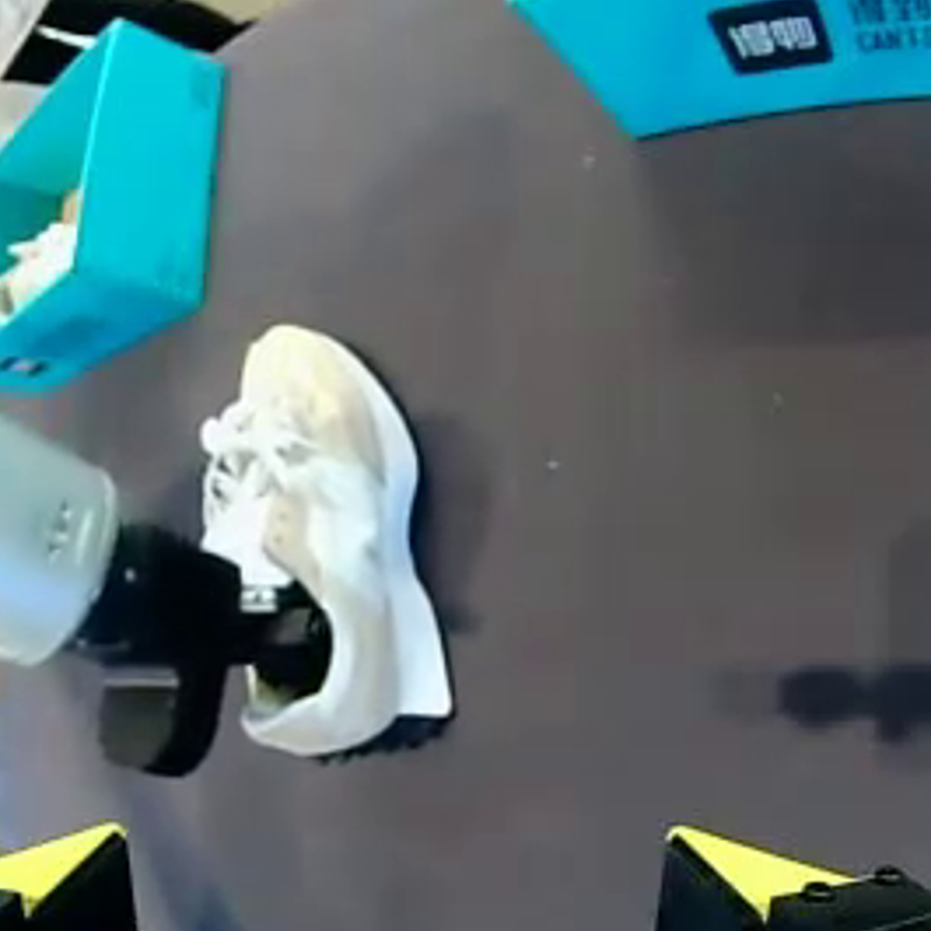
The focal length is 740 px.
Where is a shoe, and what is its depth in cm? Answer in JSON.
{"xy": [316, 463], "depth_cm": 41.9}
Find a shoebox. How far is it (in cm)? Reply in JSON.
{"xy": [113, 152], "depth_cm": 54.0}
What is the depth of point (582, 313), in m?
0.40
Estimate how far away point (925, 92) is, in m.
0.25
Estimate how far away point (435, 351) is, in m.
0.46
